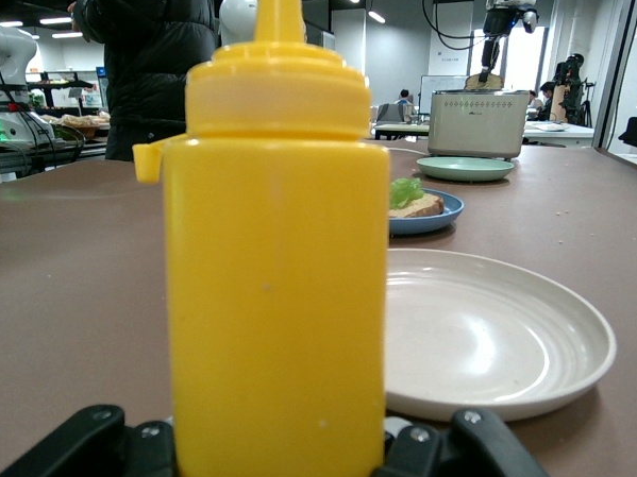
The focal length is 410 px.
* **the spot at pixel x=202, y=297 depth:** 7.5 cm
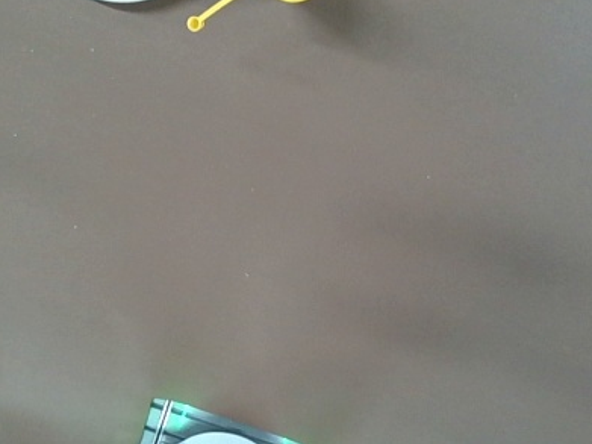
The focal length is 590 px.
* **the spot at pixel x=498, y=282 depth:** 61.6 cm
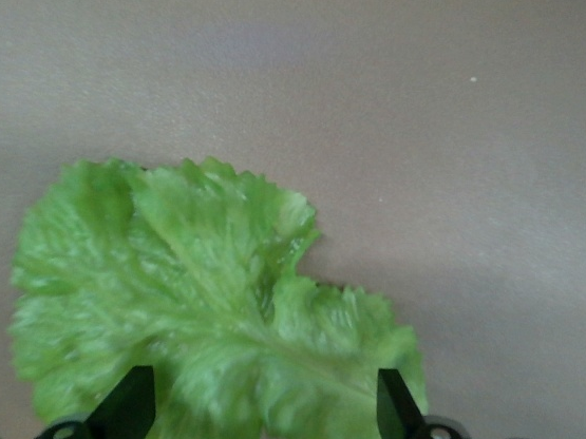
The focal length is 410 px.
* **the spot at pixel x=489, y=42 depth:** 15.9 cm
